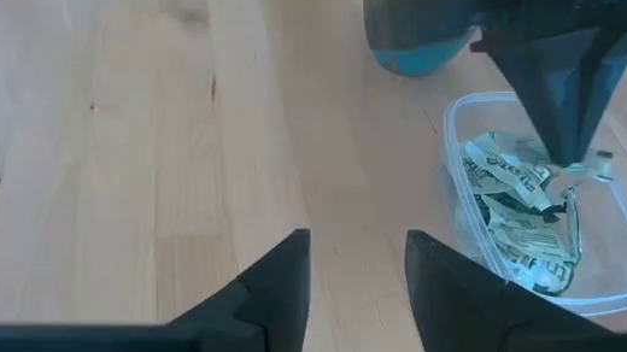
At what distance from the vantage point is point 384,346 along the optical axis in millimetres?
212

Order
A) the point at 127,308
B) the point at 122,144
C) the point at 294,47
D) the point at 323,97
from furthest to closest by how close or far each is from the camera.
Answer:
the point at 294,47 → the point at 323,97 → the point at 122,144 → the point at 127,308

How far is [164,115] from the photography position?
0.29 metres

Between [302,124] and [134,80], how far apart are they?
13.6 cm

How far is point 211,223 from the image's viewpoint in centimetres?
24.6

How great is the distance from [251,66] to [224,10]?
3.16 inches

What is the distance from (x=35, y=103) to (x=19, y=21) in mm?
102

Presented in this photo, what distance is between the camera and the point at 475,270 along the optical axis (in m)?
0.08

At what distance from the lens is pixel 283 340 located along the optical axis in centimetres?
6.9

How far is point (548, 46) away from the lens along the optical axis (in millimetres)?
172

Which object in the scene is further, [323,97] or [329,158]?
[323,97]

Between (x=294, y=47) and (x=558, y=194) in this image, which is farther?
(x=294, y=47)

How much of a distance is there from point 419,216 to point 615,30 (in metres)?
0.14

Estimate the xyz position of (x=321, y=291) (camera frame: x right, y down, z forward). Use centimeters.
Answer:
(0.5, 6.8, 22.7)

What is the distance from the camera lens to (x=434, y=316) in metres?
0.08

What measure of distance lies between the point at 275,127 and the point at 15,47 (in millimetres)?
221

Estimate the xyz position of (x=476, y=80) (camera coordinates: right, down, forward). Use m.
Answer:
(0.144, -0.084, 0.342)

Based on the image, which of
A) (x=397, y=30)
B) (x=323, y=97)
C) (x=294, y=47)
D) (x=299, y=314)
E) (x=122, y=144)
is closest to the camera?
(x=299, y=314)

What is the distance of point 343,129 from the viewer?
29.7cm

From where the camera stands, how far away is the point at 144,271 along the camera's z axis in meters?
0.23

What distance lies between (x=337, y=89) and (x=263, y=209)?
0.407 ft

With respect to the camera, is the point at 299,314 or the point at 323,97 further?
the point at 323,97

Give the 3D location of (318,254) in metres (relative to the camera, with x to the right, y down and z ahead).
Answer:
(0.004, 0.049, 0.240)
